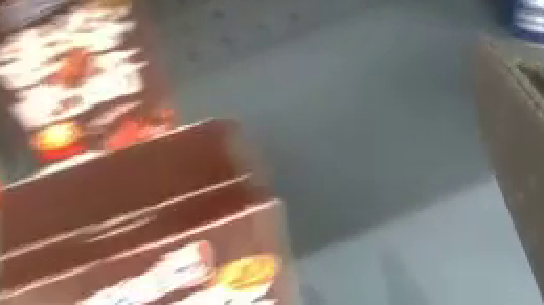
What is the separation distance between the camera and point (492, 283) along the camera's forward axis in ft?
1.187

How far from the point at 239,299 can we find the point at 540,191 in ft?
0.500

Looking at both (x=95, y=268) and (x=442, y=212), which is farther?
(x=442, y=212)

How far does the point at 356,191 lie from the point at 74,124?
0.167 meters

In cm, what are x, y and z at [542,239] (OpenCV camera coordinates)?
(3.8, 1.2, 10.8)

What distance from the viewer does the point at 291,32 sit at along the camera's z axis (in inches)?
19.04

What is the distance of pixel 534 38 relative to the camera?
1.484 ft

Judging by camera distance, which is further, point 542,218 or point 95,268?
point 95,268

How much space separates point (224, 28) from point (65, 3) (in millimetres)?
140

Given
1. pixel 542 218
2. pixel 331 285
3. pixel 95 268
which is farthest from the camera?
pixel 331 285

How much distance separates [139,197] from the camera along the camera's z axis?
21.3 cm

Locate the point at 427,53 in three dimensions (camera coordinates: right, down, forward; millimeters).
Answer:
(98, -65, 465)

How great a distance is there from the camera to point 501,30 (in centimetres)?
47.3

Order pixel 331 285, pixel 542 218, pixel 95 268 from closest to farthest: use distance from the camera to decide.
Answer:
pixel 542 218, pixel 95 268, pixel 331 285

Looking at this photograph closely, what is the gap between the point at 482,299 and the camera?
35.7 cm

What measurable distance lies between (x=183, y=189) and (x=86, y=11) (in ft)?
0.575

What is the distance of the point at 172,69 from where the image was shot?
0.464 meters

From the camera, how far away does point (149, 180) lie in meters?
0.217

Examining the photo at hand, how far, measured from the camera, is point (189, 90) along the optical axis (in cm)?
46.6

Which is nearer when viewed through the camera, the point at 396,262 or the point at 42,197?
the point at 42,197

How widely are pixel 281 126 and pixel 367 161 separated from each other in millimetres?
57

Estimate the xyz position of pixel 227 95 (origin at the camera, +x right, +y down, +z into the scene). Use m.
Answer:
(-0.030, -0.038, 0.459)

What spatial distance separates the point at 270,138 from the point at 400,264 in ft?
0.358
